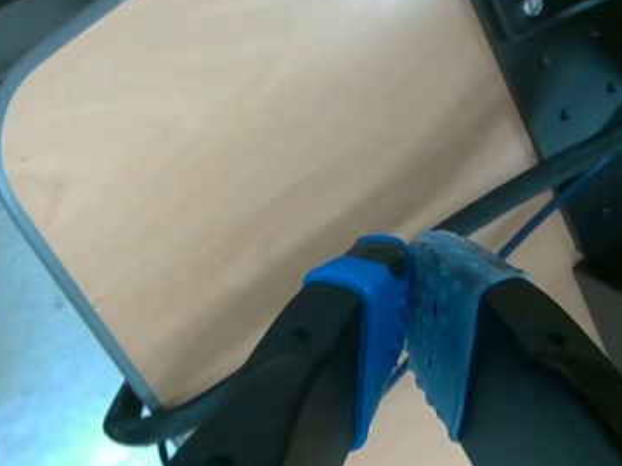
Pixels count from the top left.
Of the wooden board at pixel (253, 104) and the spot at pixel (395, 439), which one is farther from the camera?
the spot at pixel (395, 439)

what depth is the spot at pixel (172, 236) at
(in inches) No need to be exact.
13 in

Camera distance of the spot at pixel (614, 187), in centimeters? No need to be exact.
36 cm

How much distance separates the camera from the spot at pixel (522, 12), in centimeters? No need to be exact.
32 cm

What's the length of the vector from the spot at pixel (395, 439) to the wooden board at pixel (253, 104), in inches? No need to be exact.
8 in

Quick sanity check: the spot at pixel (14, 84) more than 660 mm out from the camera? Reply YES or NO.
NO

